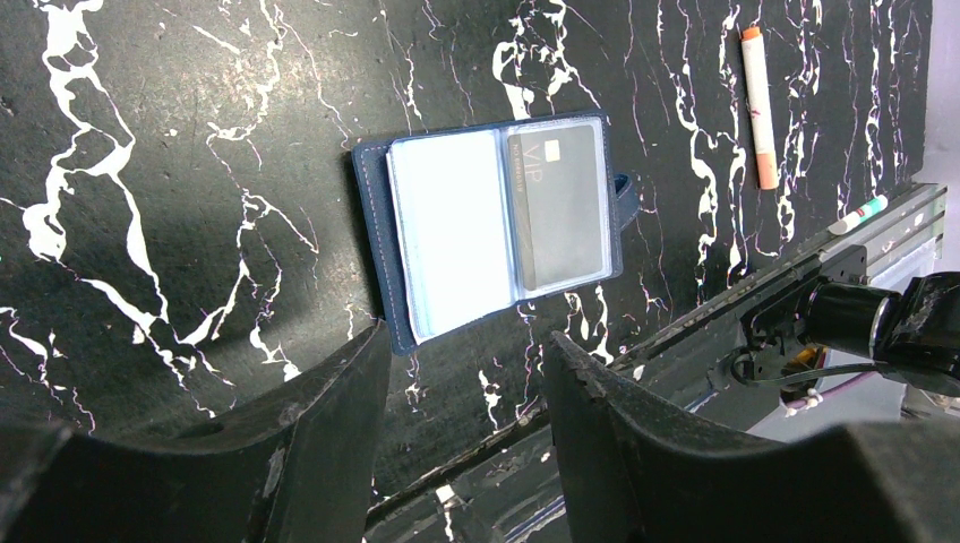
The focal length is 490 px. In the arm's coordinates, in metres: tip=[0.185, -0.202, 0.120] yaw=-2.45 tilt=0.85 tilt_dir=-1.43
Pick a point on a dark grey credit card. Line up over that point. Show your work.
Dark grey credit card: at (558, 189)
Going straight down, the gripper lands at: (353, 279)
Offset right in the picture ≈ 0.112 m
Offset up in the picture ≈ 0.043 m
Picture right, in the arm's axes = (cos(yaw), sin(yaw)) = (cos(-2.45), sin(-2.45)) = (-0.770, -0.638)
Picture up, in the arm's axes = (-sin(yaw), cos(yaw)) = (0.638, -0.770)
Move = offset right × picture right + offset up × picture up = 0.112 × (-0.770, -0.638) + 0.043 × (0.638, -0.770) = (-0.059, -0.105) m
Goal = tip + move = (0.185, -0.202) + (-0.059, -0.105) = (0.126, -0.307) m
Length of the move = √((-0.059)² + (-0.105)²) = 0.120 m
Already lined up (within 0.02 m)? 0.120 ≥ 0.02, so no
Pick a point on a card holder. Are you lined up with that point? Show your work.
Card holder: at (498, 206)
Going straight down, the gripper lands at: (353, 279)
Offset right in the picture ≈ 0.075 m
Offset up in the picture ≈ 0.034 m
Picture right, in the arm's axes = (cos(yaw), sin(yaw)) = (cos(-2.45), sin(-2.45)) = (-0.770, -0.638)
Picture up, in the arm's axes = (-sin(yaw), cos(yaw)) = (0.638, -0.770)
Move = offset right × picture right + offset up × picture up = 0.075 × (-0.770, -0.638) + 0.034 × (0.638, -0.770) = (-0.036, -0.074) m
Goal = tip + move = (0.185, -0.202) + (-0.036, -0.074) = (0.149, -0.276) m
Length of the move = √((-0.036)² + (-0.074)²) = 0.082 m
Lined up (within 0.02 m)? 0.082 ≥ 0.02, so no
